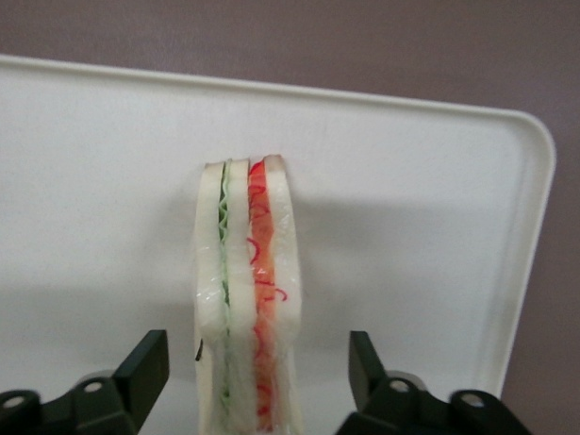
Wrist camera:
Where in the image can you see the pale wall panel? Pale wall panel not visible.
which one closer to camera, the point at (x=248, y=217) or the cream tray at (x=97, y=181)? The point at (x=248, y=217).
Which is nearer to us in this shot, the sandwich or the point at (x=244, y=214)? The sandwich.
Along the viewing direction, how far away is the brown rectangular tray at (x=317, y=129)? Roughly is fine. Can't see any brown rectangular tray.
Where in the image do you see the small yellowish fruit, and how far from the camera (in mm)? Not in this picture.
